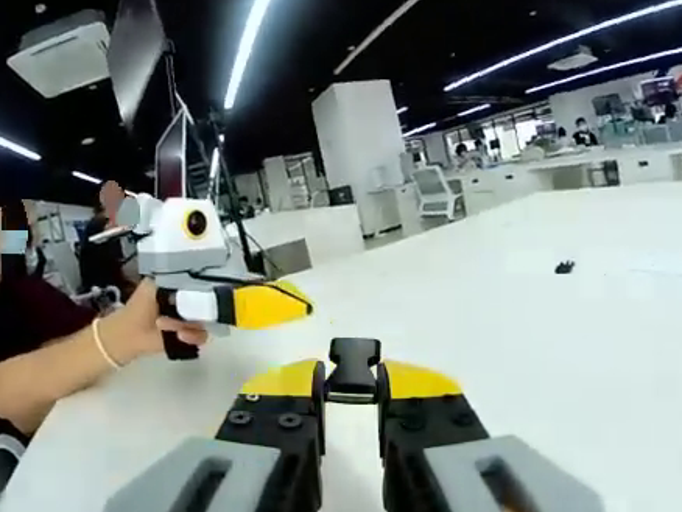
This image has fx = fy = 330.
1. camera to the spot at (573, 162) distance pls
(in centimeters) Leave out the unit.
201.4
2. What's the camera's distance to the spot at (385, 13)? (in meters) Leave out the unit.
2.816
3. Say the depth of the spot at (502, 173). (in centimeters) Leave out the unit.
249.2
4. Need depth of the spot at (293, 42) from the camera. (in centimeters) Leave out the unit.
324.2
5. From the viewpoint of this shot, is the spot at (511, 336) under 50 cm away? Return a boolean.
True
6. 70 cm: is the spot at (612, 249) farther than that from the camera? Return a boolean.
False
